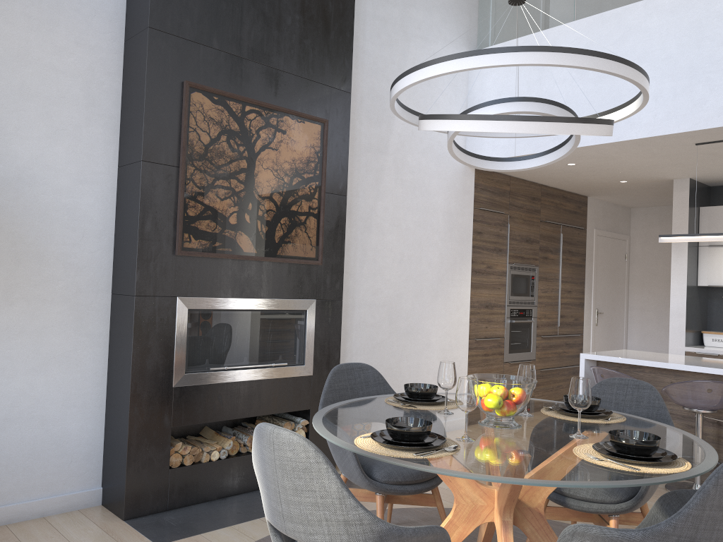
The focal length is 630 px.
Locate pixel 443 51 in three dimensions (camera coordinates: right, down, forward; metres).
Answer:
(0.74, -1.97, 5.64)

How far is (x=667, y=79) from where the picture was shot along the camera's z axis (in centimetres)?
456

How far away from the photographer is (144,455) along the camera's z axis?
11.2ft

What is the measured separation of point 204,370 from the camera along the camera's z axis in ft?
12.1

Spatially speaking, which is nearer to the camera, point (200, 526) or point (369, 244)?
point (200, 526)

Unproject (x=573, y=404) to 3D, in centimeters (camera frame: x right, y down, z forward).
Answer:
(79, 49, 232)

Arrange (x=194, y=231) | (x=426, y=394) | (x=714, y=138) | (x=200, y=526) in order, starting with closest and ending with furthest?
(x=426, y=394), (x=200, y=526), (x=194, y=231), (x=714, y=138)

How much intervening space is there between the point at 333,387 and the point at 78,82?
2192 mm

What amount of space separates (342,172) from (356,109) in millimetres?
781

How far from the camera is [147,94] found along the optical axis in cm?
342

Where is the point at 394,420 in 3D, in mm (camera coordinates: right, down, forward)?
(115, 525, 2189)

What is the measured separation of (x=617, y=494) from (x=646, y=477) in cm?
94

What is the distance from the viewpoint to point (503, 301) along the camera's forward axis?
249 inches

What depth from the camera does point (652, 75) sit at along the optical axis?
183 inches

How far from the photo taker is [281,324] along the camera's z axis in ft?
13.3

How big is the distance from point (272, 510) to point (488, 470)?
0.65 m

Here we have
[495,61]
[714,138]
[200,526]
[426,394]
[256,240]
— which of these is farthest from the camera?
[714,138]

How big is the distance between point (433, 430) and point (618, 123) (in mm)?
3465

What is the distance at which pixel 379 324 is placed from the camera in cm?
511

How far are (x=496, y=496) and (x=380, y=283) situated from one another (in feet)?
9.21

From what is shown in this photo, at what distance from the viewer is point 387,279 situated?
5.17 m

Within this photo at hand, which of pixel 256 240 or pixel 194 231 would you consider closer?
pixel 194 231

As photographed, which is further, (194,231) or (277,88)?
(277,88)
